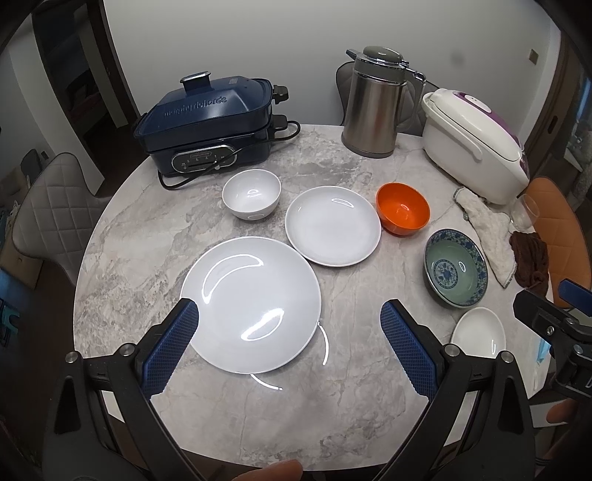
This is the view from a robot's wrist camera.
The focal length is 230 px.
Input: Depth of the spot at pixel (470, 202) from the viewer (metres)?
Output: About 0.419 m.
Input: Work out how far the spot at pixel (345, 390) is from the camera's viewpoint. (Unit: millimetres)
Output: About 284 mm.
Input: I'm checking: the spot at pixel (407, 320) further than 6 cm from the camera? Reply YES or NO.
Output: YES.
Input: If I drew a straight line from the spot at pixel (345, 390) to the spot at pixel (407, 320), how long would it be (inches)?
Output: About 10.9 in.
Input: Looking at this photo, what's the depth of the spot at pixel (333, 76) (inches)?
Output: About 30.9 in.
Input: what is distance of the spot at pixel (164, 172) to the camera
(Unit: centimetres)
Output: About 50.5 cm.
